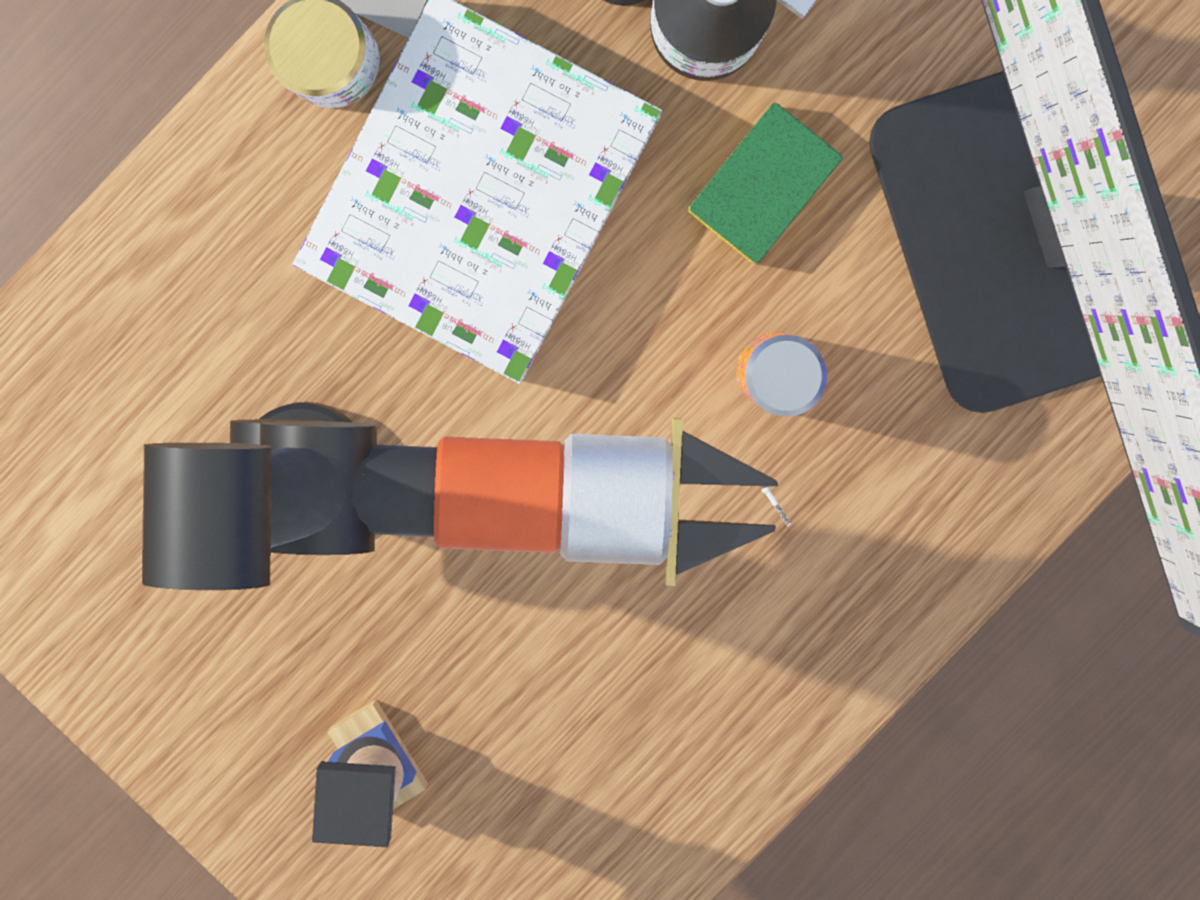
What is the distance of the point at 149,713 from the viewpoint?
6.632 ft

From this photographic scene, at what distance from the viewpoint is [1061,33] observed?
1.606m

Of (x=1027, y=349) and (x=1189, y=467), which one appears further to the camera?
(x=1027, y=349)

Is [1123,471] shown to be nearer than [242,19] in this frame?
Yes

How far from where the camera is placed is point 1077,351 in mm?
1997

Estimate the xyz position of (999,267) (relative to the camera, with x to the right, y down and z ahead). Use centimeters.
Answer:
(27.4, -12.5, 199.5)

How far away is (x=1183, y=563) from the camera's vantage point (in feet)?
5.822

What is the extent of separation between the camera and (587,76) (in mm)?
1937

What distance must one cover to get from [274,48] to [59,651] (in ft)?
1.492

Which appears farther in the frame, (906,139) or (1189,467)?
(906,139)

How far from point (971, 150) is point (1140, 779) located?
91.8 cm

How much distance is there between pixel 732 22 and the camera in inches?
69.79

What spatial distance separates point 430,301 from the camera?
194.4cm

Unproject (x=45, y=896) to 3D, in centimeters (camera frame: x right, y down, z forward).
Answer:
(-51.8, 41.7, 271.8)

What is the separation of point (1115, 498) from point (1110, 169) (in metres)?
1.140

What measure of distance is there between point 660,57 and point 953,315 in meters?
0.268

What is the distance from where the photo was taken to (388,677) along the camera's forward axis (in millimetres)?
2020
